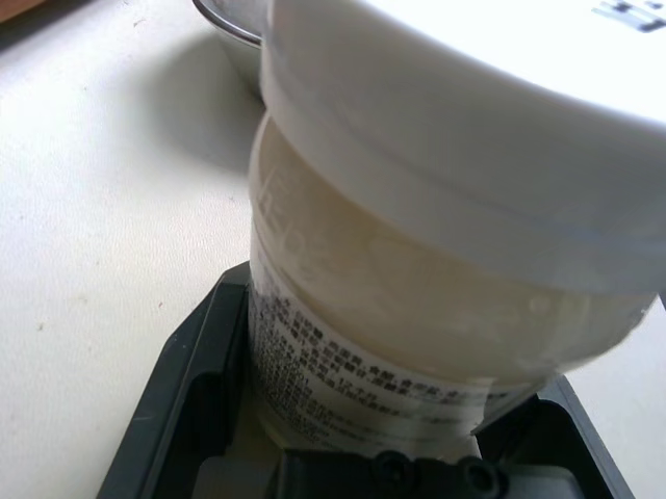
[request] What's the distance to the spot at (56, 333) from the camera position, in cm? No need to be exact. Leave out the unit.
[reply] 10
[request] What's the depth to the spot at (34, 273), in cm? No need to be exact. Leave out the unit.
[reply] 11
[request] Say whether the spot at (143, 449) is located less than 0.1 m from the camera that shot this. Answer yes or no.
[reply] yes
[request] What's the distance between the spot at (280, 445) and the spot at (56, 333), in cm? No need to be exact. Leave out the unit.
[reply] 6
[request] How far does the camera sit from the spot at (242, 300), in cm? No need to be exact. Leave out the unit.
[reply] 8
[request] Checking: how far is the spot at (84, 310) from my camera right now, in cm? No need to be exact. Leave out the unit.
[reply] 10
